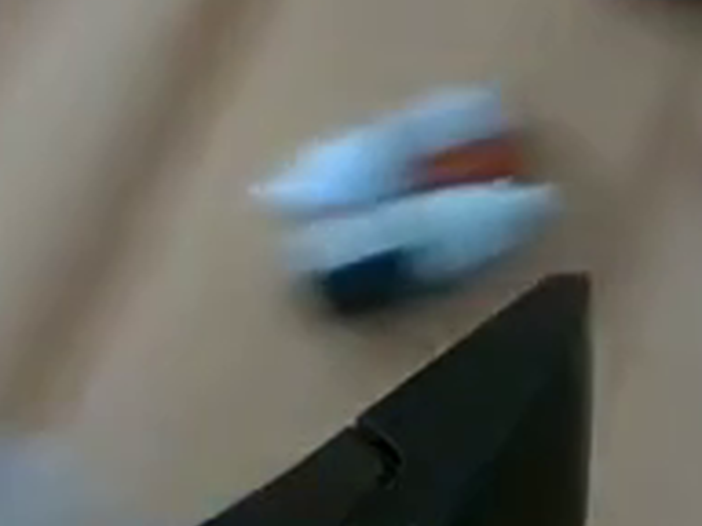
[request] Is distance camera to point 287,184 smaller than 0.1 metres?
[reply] No.
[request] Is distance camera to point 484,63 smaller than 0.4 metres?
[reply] Yes.
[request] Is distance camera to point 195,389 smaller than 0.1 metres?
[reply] No.
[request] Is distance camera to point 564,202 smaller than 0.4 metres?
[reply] Yes.
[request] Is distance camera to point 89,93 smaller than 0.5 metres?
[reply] Yes.
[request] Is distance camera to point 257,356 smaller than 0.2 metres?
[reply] No.
